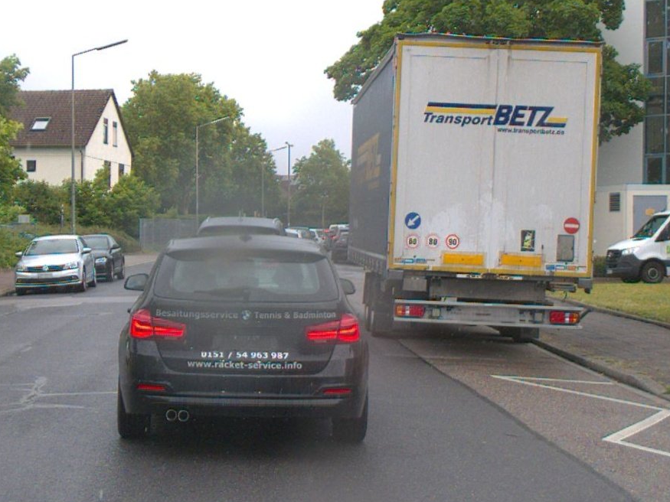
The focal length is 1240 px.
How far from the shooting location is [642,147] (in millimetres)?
50125

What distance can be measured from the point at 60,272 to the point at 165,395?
2325 cm

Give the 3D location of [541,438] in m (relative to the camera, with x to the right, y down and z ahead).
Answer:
(1.57, 1.37, 9.65)

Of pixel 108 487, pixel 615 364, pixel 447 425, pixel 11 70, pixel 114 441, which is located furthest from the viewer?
pixel 11 70

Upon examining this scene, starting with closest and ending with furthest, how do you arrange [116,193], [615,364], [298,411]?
[298,411]
[615,364]
[116,193]

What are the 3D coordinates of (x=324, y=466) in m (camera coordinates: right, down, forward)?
(-0.07, 1.32, 7.98)

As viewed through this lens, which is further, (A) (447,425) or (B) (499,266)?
(B) (499,266)

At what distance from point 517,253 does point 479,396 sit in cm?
384

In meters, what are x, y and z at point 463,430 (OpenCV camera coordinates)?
(1.00, 1.33, 9.78)

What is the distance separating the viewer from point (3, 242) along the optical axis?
49.1 m

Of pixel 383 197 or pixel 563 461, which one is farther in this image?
pixel 383 197

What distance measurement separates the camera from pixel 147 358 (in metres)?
7.90

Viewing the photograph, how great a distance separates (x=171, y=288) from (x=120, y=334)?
44cm

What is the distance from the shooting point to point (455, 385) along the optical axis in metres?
12.6

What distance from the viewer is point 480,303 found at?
18.4m

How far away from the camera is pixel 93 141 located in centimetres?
7810

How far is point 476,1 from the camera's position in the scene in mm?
44900

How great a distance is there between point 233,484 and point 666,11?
52630mm

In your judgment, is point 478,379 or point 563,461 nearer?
point 563,461

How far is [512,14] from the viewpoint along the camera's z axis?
147ft

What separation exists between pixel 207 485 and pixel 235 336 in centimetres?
102

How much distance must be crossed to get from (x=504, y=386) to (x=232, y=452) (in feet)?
17.3

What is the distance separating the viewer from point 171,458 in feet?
26.7
